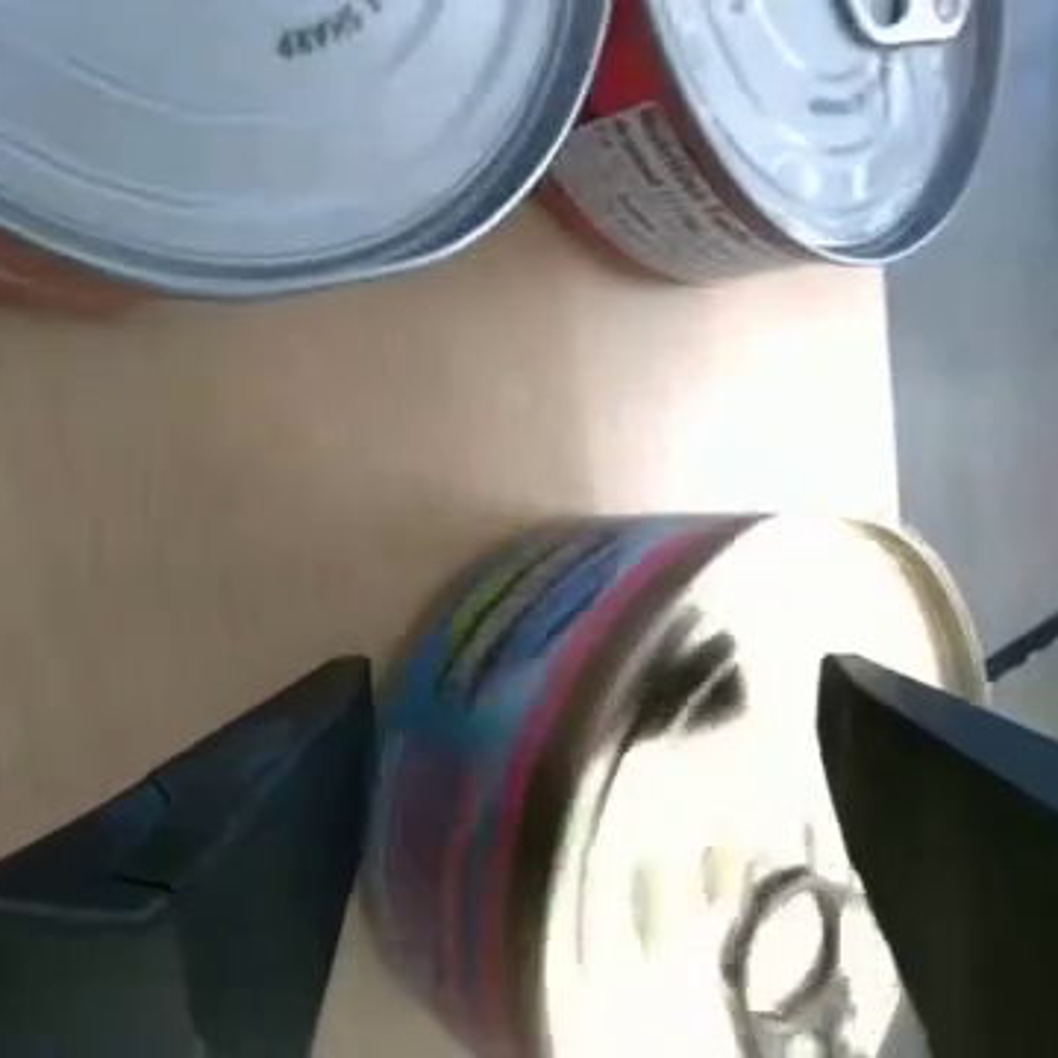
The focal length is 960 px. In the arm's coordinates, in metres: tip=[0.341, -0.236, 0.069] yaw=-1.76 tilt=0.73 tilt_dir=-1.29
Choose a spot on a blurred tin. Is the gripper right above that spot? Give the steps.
Blurred tin: at (662, 750)
Where the gripper would land: (611, 693)
Offset right in the image ≈ -0.002 m
Offset up in the image ≈ -0.004 m
Image right, in the arm's axes = (cos(yaw), sin(yaw)) = (cos(-1.76), sin(-1.76)) = (-0.188, -0.982)
Image up, in the arm's axes = (-sin(yaw), cos(yaw)) = (0.982, -0.188)
Move = offset right × image right + offset up × image up = -0.002 × (-0.188, -0.982) + (-0.004) × (0.982, -0.188) = (-0.004, 0.003) m
New position = tip + move = (0.341, -0.236) + (-0.004, 0.003) = (0.337, -0.233) m
Distance to move = √((-0.004)² + 0.003²) = 0.005 m
Lined up (within 0.02 m)? 0.005 < 0.02, so yes
